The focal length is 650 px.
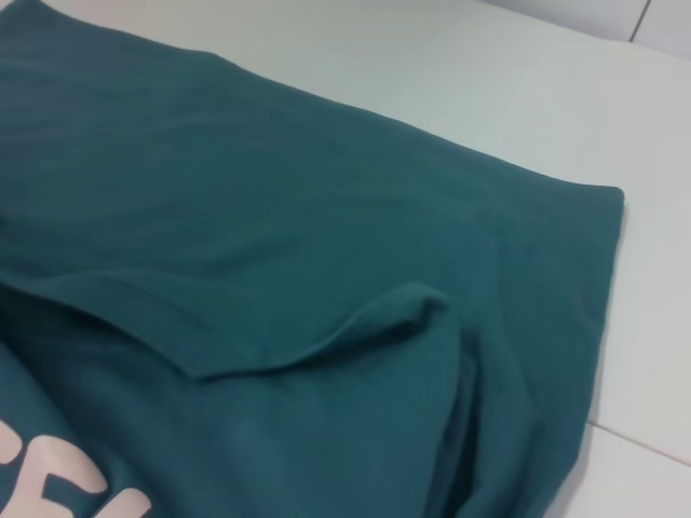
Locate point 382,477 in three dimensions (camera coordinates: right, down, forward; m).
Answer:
(0.014, 0.097, 0.296)

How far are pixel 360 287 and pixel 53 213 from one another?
0.189m

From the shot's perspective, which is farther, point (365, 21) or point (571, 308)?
point (365, 21)

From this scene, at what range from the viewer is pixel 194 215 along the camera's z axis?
41.6 centimetres

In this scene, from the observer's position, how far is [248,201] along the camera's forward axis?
437 mm

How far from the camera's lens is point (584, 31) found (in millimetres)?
805

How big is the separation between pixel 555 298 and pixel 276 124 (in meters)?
0.253

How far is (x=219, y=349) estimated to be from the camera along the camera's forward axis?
33.7 cm

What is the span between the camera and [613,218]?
1.588 ft

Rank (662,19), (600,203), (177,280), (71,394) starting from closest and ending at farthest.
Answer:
(71,394) → (177,280) → (600,203) → (662,19)

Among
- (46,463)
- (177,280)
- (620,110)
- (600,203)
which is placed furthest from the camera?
(620,110)

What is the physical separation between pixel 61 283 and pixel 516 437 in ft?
0.806

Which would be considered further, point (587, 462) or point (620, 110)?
point (620, 110)

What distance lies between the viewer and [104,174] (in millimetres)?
432

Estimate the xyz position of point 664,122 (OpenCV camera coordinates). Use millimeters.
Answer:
(303, -135, 640)

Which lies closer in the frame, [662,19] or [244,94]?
[244,94]

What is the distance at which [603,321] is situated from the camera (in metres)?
0.404

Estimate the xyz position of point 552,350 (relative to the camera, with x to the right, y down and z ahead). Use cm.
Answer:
(11.4, 5.1, 37.5)

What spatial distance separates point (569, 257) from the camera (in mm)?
443

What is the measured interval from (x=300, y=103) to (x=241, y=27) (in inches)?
6.03

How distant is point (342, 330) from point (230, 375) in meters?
0.062

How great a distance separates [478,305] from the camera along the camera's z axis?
1.288 ft

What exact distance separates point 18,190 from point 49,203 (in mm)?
23
